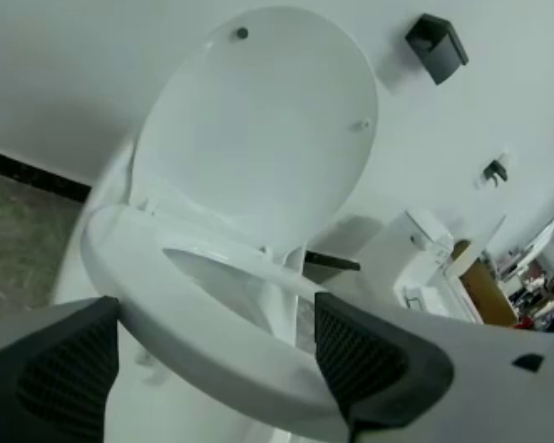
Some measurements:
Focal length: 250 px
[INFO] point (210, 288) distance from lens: 43.5 centimetres.
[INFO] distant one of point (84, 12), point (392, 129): Point (392, 129).
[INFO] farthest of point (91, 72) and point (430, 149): Point (430, 149).
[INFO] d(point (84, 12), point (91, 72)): 14.7 centimetres.
